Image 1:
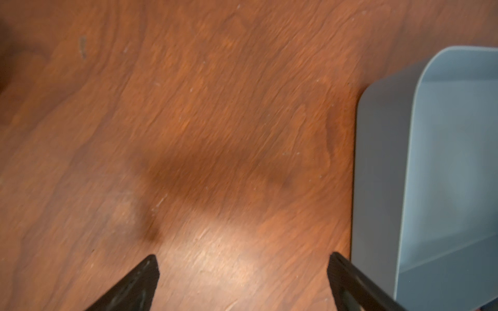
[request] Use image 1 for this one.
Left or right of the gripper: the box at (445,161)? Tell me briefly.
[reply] The box at (445,161)? right.
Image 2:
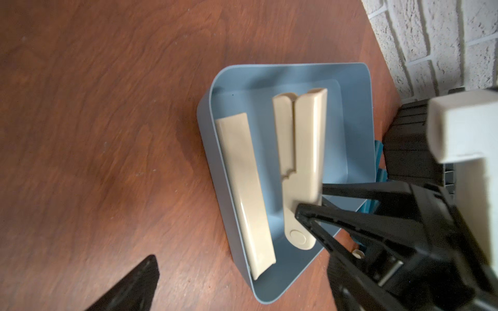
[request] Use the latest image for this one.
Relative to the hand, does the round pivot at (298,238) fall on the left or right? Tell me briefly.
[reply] Confirmed: right.
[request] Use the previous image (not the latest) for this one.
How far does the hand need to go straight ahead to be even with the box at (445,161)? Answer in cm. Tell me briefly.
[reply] Approximately 8.3 centimeters.
